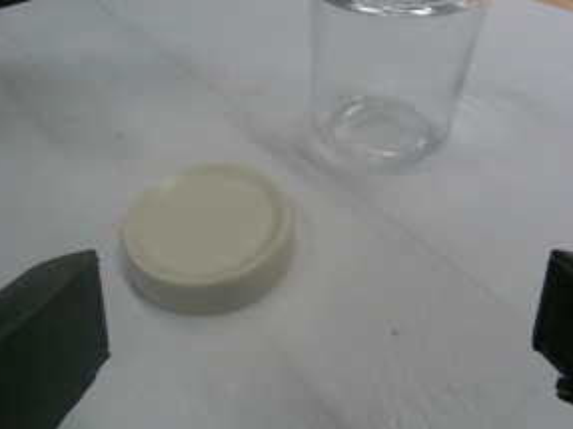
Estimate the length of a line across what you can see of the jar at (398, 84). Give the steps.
Real size ≈ 8.2 cm
Endpoints: (312, 82), (461, 86)
Apparent size = √((461 - 312)² + (86 - 82)²) = 149 px
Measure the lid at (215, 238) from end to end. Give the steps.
Real size ≈ 8.0 cm
Endpoints: (122, 253), (294, 226)
Apparent size = √((294 - 122)² + (253 - 226)²) = 174 px
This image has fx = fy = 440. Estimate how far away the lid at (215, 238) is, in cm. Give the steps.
Distance from the camera = focal length × real size / apparent size = 440 × 8.0 / 174 = 20.2 cm
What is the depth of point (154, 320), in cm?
19.6
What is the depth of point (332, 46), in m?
0.224
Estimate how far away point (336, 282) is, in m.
0.205
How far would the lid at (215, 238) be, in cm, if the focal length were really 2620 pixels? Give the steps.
Distance from the camera = focal length × real size / apparent size = 2620 × 8.0 / 174 = 120.5 cm
